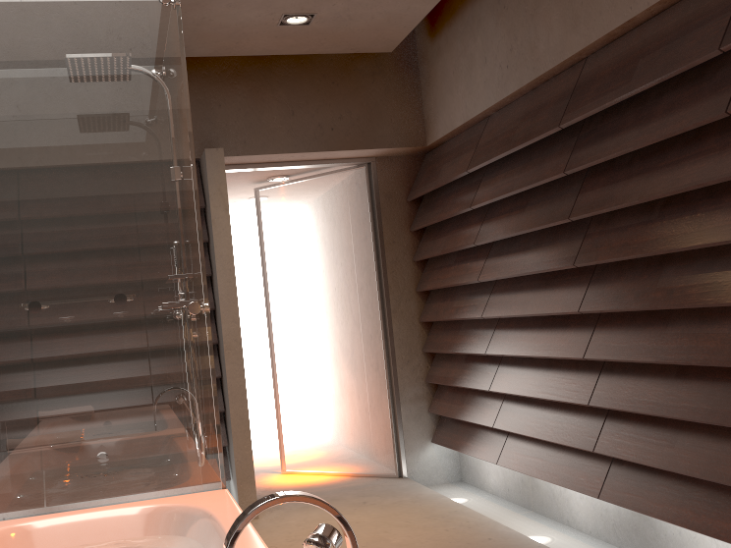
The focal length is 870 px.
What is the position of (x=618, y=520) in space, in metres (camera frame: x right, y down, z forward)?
(1.08, 1.05, 3.73)

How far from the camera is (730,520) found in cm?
282

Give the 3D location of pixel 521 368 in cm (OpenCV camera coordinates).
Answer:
(76, 46, 426)

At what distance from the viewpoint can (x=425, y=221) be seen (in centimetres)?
521

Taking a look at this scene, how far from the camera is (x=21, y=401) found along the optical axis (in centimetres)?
273

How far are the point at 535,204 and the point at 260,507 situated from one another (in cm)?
286

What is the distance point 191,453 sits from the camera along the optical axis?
2.86 m

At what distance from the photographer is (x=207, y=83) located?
4.95 m

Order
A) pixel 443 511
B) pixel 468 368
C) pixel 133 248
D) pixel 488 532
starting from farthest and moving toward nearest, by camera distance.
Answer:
1. pixel 468 368
2. pixel 443 511
3. pixel 488 532
4. pixel 133 248

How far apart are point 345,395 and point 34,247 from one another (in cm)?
310

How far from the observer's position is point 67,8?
2853 mm

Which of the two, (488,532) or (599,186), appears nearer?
(599,186)

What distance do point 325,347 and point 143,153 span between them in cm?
297

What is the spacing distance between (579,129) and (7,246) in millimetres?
2272

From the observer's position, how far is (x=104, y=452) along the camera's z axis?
110 inches

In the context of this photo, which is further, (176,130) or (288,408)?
(288,408)

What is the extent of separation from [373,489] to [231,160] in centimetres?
210

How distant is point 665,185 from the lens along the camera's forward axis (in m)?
2.98

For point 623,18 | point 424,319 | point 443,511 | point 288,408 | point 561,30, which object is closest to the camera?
point 623,18

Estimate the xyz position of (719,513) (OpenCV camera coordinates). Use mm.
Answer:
(1158, 783, 2875)

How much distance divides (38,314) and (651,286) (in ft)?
6.90

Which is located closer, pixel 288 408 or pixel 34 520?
pixel 34 520

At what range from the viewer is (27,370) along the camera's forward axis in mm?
2738
